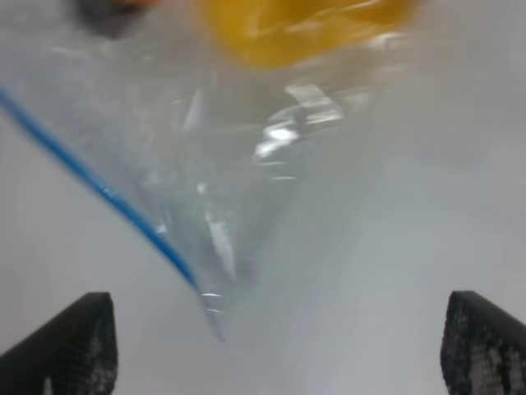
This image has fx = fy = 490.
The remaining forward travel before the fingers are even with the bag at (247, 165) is 0.185 metres.
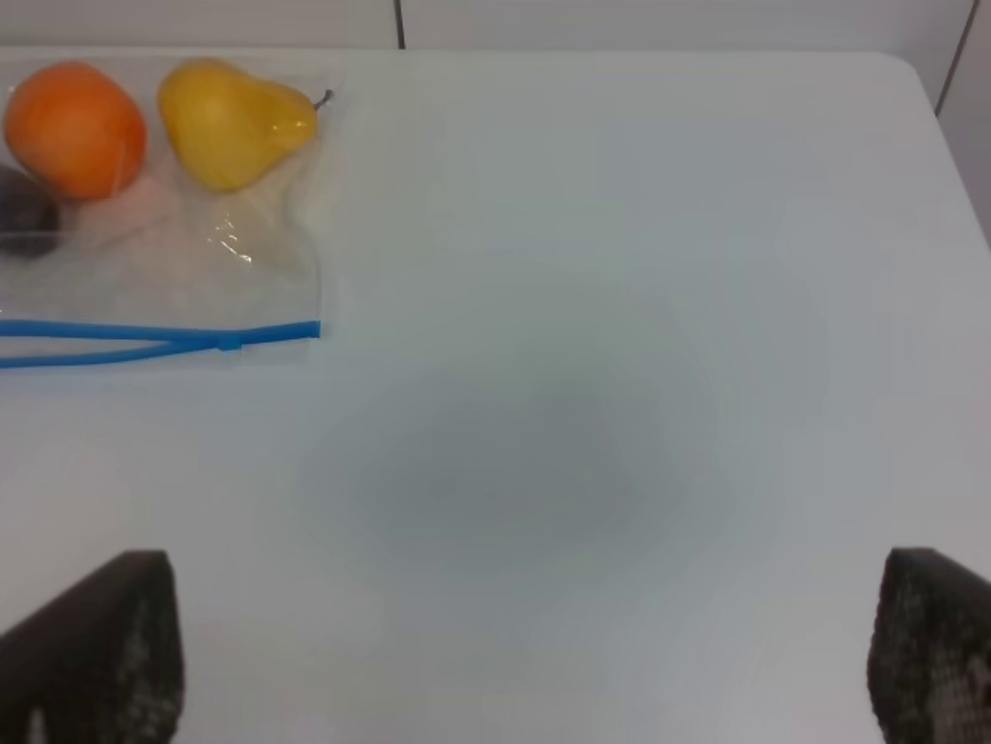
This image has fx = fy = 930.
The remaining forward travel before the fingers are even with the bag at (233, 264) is 0.416 metres.
